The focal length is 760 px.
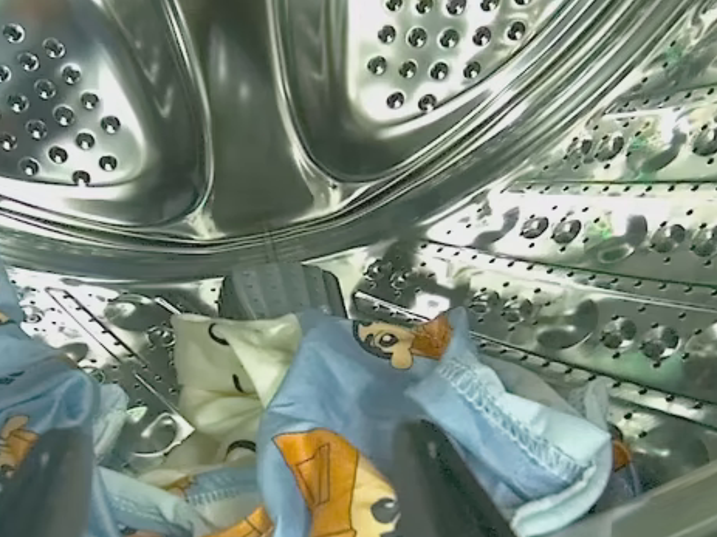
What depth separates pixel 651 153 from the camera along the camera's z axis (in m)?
0.344

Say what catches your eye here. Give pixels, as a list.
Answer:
- steel drum [143, 5]

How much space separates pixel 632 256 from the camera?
13.07 inches

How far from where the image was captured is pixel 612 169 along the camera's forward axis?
1.158 feet

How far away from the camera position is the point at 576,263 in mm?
341

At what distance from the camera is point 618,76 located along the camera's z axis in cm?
36.4
